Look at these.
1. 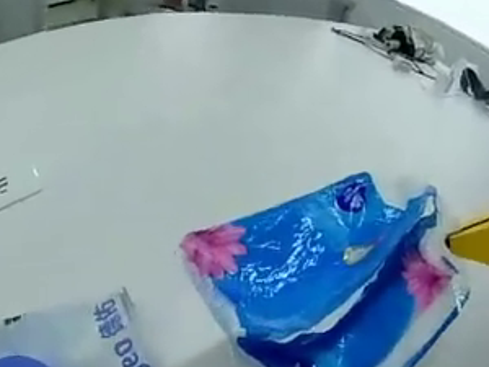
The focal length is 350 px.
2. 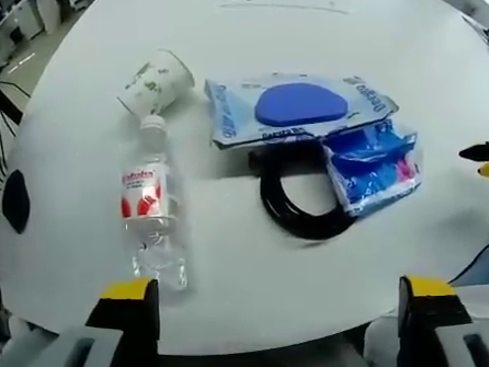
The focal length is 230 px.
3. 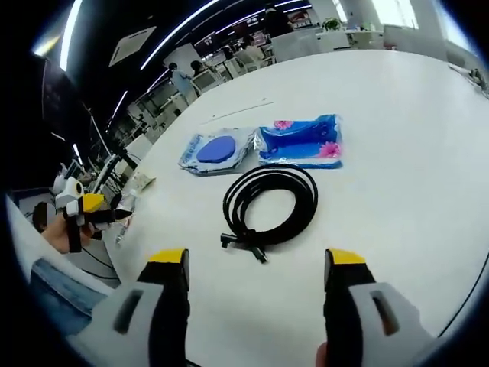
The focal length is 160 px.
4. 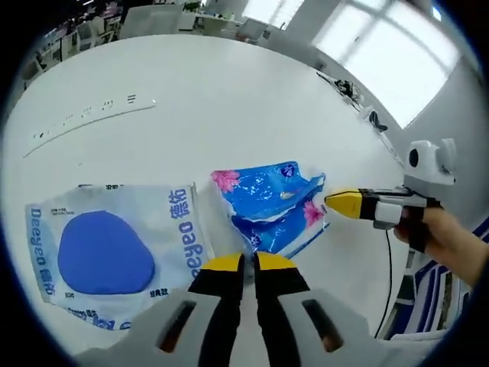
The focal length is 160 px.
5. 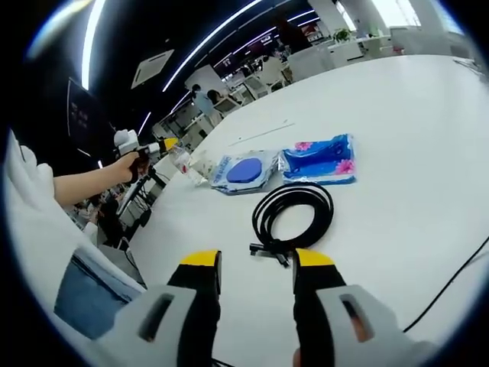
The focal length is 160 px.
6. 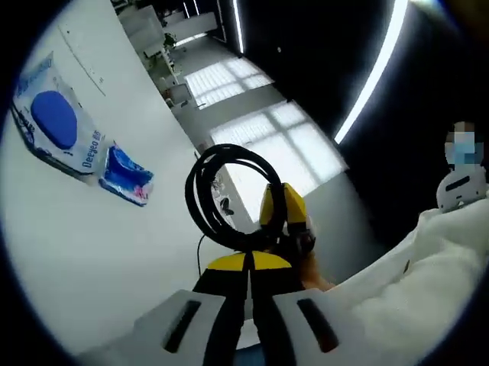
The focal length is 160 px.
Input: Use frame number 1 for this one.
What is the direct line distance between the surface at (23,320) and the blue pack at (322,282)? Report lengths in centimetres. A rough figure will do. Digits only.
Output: 18
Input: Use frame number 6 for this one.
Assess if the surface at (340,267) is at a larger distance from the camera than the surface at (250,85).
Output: No
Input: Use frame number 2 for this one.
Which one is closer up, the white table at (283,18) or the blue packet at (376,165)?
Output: blue packet
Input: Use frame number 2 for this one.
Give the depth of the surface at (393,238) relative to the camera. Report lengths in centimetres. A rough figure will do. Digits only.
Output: 22
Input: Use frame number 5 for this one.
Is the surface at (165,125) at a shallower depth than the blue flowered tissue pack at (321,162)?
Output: No
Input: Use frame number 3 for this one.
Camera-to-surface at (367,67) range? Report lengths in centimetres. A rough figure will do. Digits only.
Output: 34
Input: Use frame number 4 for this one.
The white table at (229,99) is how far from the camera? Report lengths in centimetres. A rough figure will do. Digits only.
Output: 26
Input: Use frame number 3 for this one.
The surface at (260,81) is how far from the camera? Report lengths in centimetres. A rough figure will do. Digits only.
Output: 59
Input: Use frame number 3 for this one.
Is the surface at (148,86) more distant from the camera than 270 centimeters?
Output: Yes
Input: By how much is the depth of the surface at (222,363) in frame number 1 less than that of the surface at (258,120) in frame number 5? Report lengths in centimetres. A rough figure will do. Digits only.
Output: 47
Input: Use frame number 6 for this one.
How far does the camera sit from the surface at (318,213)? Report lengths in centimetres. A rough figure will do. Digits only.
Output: 212
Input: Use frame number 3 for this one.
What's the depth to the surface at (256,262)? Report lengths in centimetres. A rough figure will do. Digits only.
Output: 16
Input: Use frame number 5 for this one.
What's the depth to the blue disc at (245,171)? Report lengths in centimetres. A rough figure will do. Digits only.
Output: 38
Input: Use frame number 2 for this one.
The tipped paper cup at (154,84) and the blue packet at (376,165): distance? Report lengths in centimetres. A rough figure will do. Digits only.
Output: 27
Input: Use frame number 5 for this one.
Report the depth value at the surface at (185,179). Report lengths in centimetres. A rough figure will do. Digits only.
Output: 68
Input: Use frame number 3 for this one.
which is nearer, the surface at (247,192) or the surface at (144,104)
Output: surface at (247,192)
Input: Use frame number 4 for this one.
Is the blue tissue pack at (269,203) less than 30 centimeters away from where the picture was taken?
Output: Yes
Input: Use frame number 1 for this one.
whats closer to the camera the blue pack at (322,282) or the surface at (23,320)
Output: blue pack at (322,282)
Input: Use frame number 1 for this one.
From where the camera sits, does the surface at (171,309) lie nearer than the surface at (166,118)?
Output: Yes
